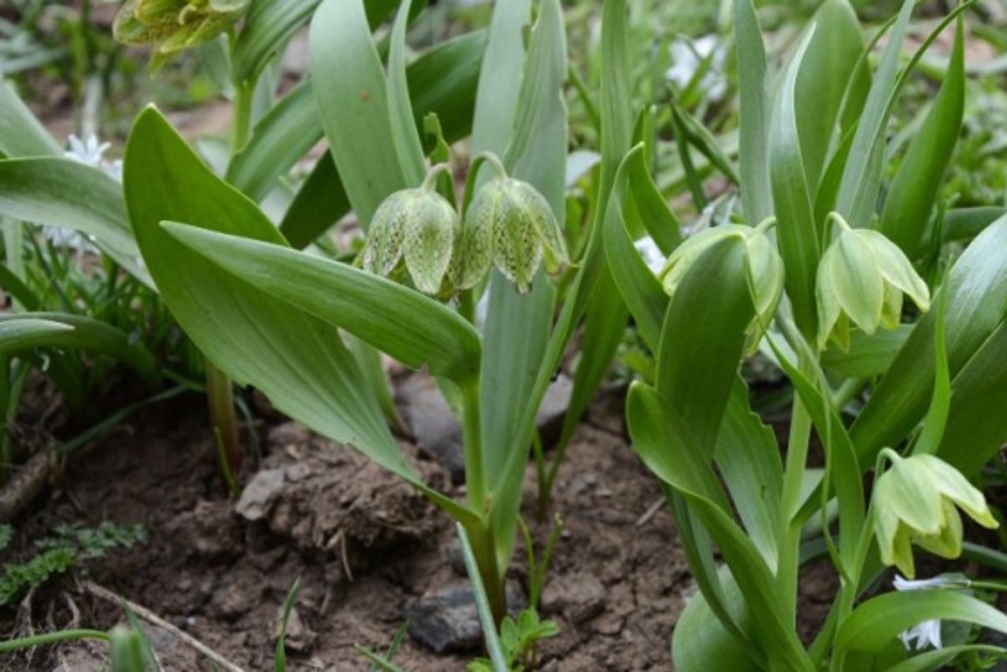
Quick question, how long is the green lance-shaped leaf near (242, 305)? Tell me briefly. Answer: Somewhere around 12.5 centimeters.
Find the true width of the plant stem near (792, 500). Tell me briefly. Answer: My estimate is 0.4 centimeters.
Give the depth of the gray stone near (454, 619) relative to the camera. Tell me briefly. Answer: It's about 62.8 centimeters away.
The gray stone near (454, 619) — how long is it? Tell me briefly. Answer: I'd say 3.2 centimeters.
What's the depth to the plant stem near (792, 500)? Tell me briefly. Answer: Estimated at 56.9 centimeters.
